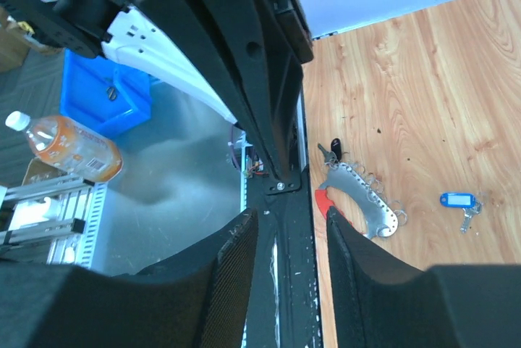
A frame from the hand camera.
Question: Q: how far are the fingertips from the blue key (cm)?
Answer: About 38.5 cm.

